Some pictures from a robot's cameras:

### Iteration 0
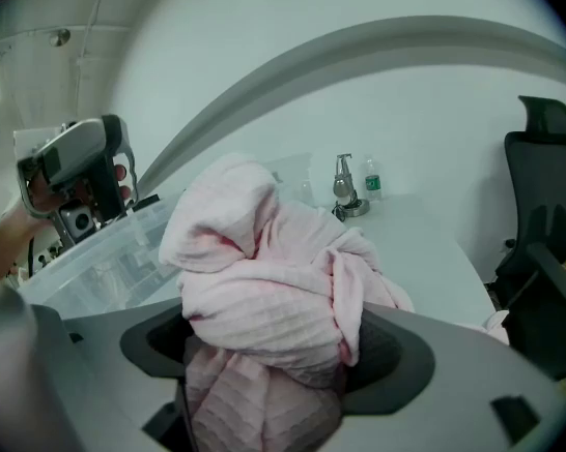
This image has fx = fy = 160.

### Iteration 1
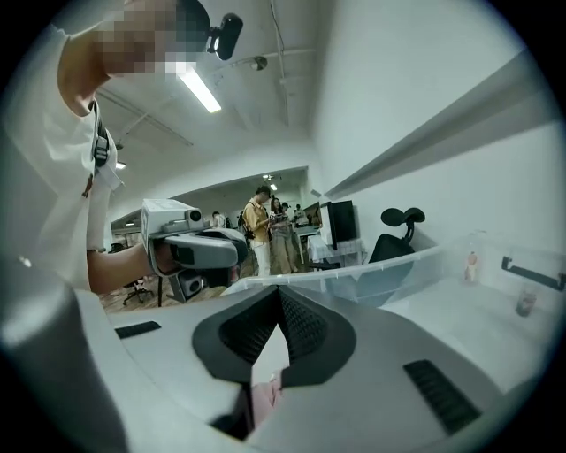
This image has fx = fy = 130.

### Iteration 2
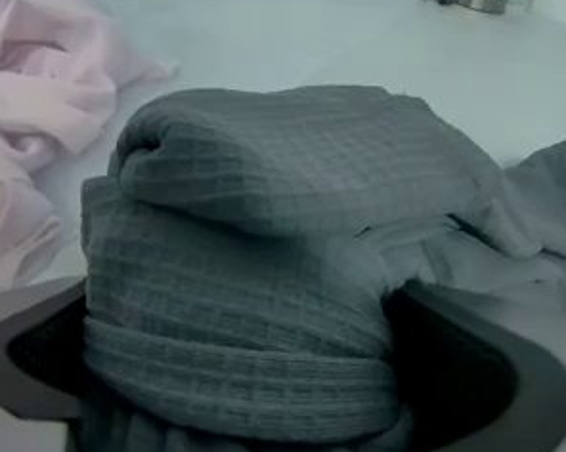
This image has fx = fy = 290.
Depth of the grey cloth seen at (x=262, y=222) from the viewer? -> about 71 mm
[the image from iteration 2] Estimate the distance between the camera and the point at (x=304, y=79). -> about 256 mm
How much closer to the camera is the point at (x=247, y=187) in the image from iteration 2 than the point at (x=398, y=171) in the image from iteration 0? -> 540 mm
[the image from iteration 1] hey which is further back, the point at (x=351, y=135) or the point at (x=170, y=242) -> the point at (x=351, y=135)
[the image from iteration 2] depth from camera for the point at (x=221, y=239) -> about 72 mm
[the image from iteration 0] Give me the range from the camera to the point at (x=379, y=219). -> about 542 mm
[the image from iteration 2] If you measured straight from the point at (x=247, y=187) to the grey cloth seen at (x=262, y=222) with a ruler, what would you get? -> about 9 mm
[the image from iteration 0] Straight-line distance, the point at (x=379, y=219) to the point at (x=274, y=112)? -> about 712 mm
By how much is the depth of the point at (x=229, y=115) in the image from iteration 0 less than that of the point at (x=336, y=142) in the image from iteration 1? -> 619 mm
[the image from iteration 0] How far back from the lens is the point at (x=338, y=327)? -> about 62 mm
